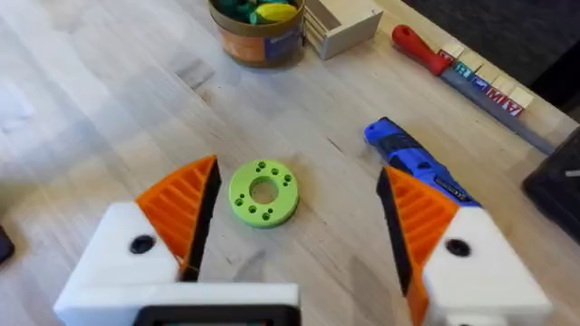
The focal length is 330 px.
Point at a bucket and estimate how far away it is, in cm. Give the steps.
Position in the image: (260, 45)
Endpoints: (220, 33), (301, 33)
Span in the image = 301 - 220 = 81 px
Real span ≈ 11.7 cm
Distance = focal length * real span / span in the image = 330 * 11.7 / 81 = 47.7 cm
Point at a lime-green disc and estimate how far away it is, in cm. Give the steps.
Position in the image: (260, 215)
Endpoints: (228, 193), (297, 193)
Span in the image = 297 - 228 = 69 px
Real span ≈ 8.7 cm
Distance = focal length * real span / span in the image = 330 * 8.7 / 69 = 41.6 cm
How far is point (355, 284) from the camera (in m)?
0.399
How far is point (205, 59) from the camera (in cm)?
52.8
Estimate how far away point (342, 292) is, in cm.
39.4
